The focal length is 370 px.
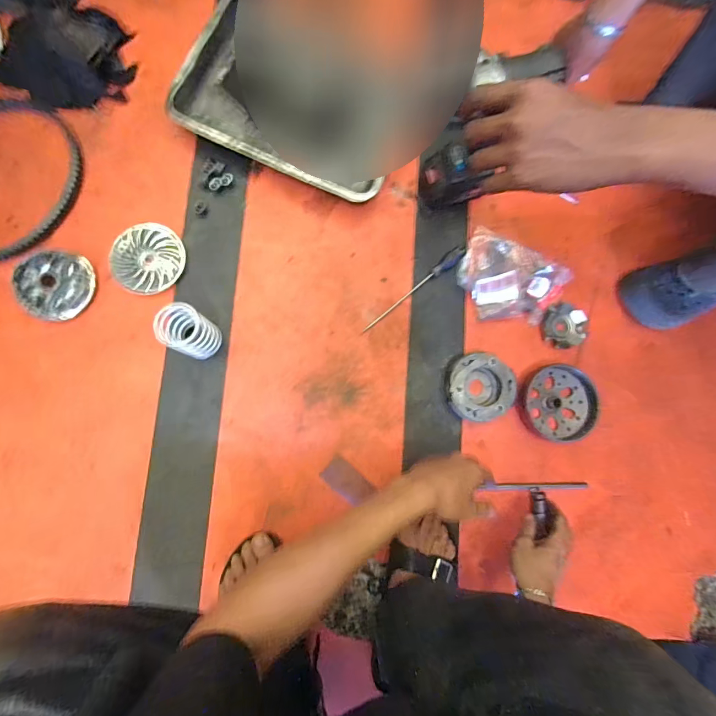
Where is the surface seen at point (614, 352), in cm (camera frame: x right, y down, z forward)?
(51.0, -1.0, 72.6)

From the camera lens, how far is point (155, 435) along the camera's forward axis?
0.584m

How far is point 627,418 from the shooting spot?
69.4 cm

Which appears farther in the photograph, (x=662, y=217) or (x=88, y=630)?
(x=662, y=217)

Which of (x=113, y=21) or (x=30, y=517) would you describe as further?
(x=113, y=21)

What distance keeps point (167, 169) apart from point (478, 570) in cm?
87.3

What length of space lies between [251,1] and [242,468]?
0.801m

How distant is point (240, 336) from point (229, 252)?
0.155 metres

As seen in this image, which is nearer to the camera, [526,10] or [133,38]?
[133,38]

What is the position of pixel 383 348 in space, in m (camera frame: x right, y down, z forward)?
(0.044, -0.017, 0.644)

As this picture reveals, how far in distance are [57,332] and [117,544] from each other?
13.72 inches

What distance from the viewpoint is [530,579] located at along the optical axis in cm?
50.5

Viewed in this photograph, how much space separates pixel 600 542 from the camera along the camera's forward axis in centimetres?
64.6

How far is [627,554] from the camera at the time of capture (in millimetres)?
647

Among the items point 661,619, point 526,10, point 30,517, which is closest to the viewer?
point 30,517

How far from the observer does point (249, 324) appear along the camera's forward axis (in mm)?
621

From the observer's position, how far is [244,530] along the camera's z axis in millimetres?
577

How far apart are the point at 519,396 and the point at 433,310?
0.209m

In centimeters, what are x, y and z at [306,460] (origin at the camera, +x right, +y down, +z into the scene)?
(-8.5, 17.0, 60.4)

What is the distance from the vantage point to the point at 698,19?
1.941 ft

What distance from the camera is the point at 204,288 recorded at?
62.9cm

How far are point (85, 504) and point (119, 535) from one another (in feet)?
0.238

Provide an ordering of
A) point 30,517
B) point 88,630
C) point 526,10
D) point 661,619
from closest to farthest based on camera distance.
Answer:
point 88,630
point 30,517
point 661,619
point 526,10
